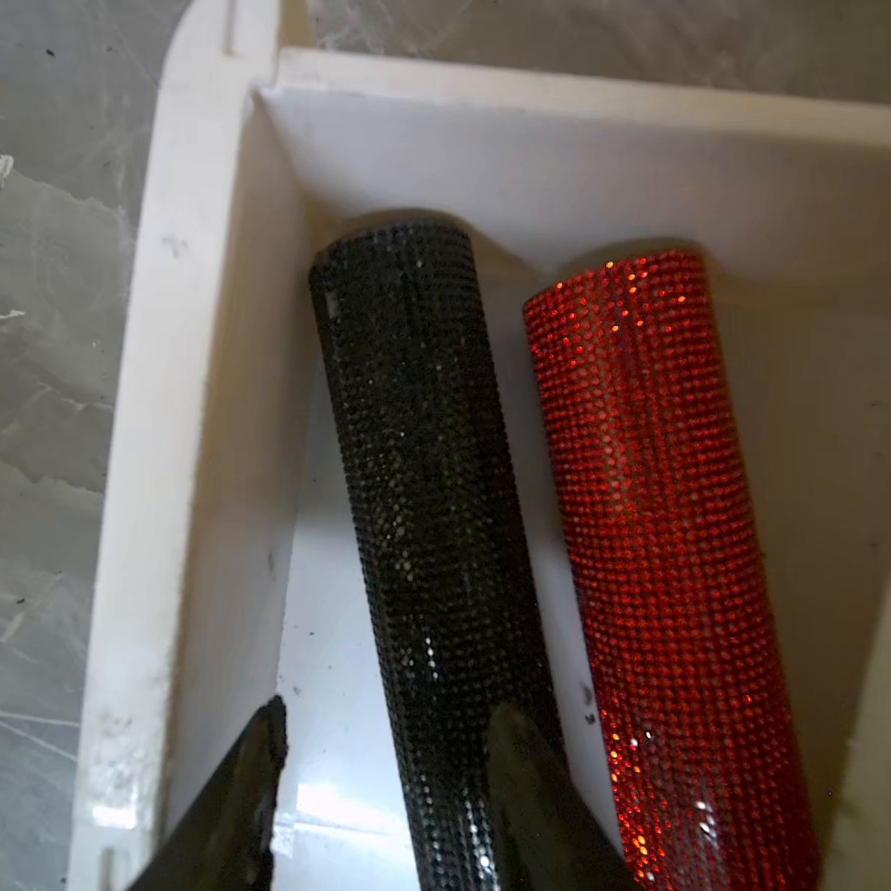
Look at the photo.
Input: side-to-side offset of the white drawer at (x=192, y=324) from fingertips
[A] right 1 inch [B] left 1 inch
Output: B
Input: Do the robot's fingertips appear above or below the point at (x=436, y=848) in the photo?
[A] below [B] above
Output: B
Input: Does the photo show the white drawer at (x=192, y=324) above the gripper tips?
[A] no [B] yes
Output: B
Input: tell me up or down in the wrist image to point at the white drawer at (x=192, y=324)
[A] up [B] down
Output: A
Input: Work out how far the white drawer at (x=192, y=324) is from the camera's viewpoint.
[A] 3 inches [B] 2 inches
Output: A
